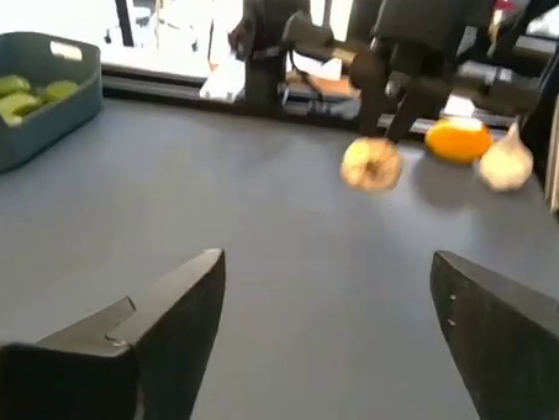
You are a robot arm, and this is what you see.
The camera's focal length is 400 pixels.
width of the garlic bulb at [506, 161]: 2.2 inches
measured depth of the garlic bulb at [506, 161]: 17.5 inches
